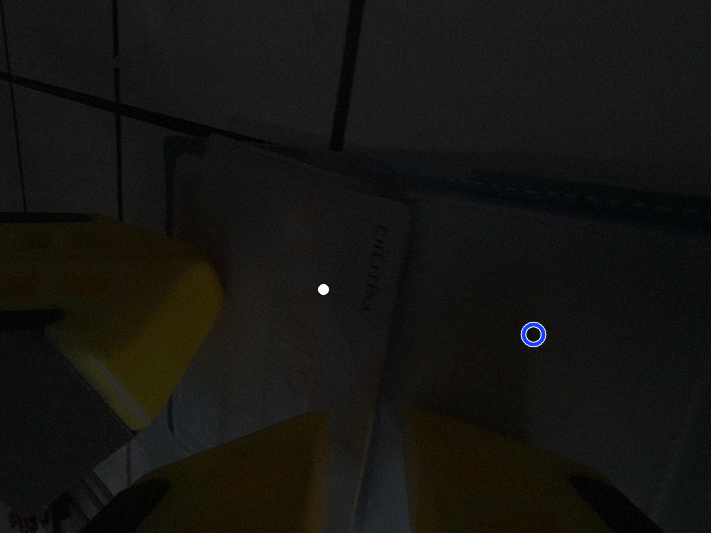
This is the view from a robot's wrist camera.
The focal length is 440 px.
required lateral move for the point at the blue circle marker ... right
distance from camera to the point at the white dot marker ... 0.101 m
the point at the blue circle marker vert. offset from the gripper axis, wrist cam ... up 0.026 m
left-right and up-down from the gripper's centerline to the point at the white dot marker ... left 0.009 m / up 0.024 m
